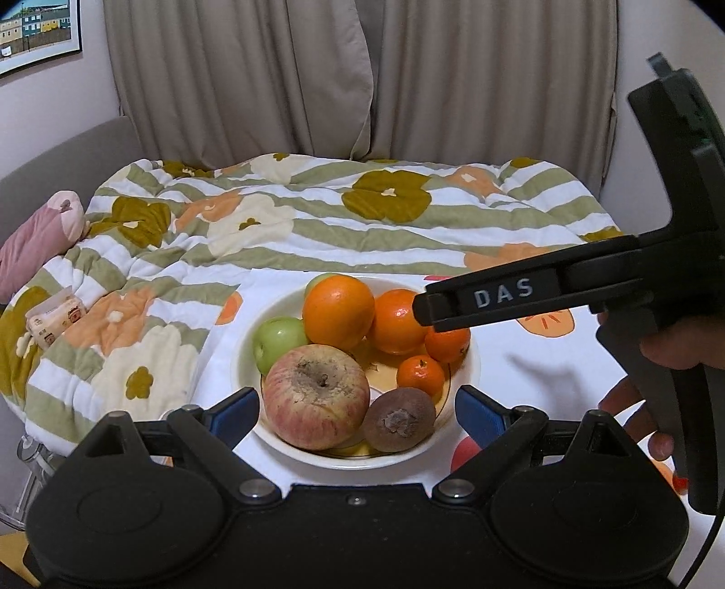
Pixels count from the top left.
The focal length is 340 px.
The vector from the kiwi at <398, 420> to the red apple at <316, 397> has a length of 2.0 inches.
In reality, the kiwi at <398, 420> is 1.9 inches wide.
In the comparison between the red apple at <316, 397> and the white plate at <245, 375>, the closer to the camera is the red apple.
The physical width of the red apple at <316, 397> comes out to 2.6 inches.
